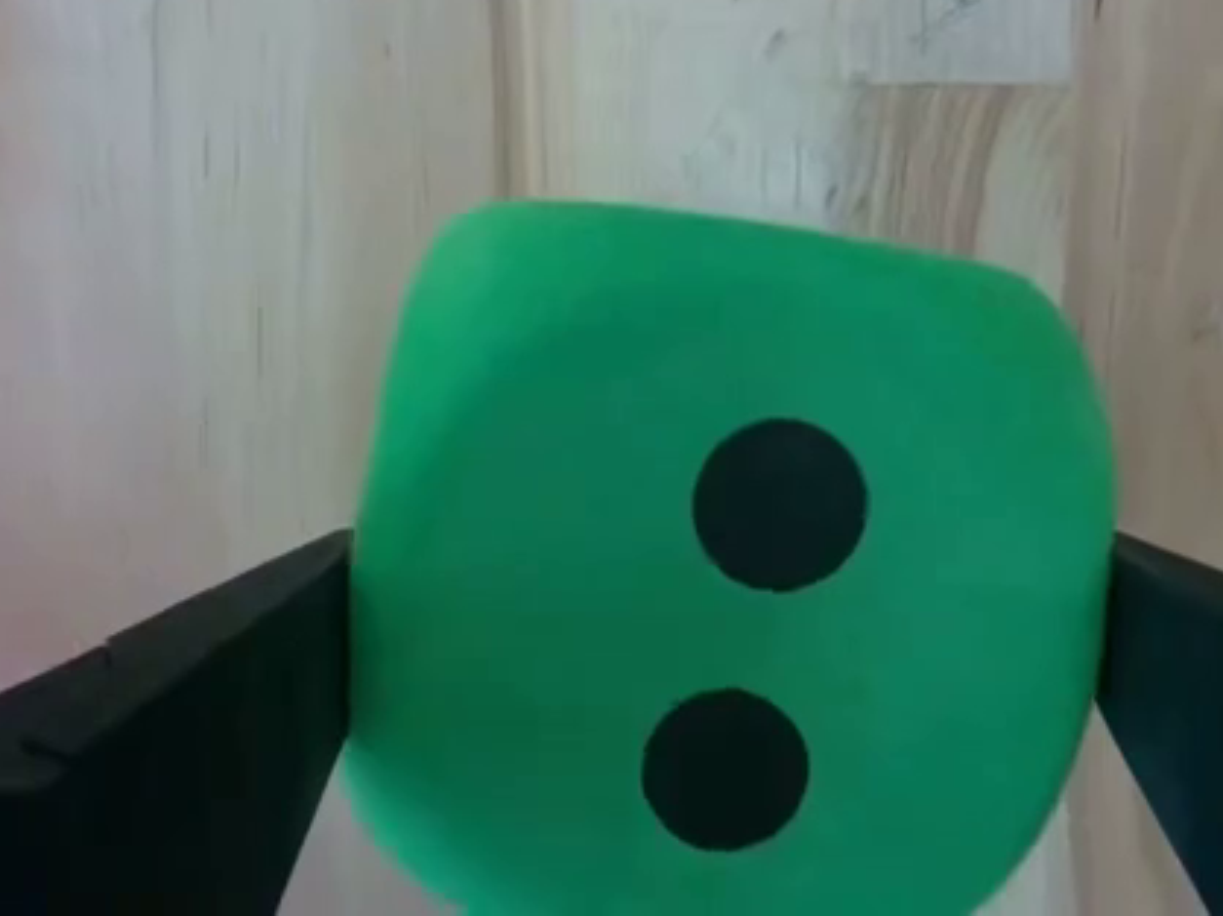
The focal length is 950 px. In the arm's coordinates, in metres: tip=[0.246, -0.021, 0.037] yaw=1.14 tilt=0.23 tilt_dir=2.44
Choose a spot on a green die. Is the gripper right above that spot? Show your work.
Green die: pixel (732, 545)
Going straight down, the gripper lands at: (727, 563)
Error right in the picture ≈ -0.002 m
Error up in the picture ≈ 0.008 m
Picture right, in the arm's axes = (cos(yaw), sin(yaw)) = (cos(1.14), sin(1.14)) = (0.418, 0.909)
Picture up, in the arm's axes = (-sin(yaw), cos(yaw)) = (-0.909, 0.418)
Move = error right · picture right + error up · picture up = -0.002 · (0.418, 0.909) + 0.008 · (-0.909, 0.418) = (-0.008, 0.002) m
Goal = tip + move = (0.246, -0.021) + (-0.008, 0.002) = (0.238, -0.019) m
Length of the move = √((-0.008)² + 0.002²) = 0.008 m
Lined up (within 0.02 m)? 0.008 < 0.02, so yes
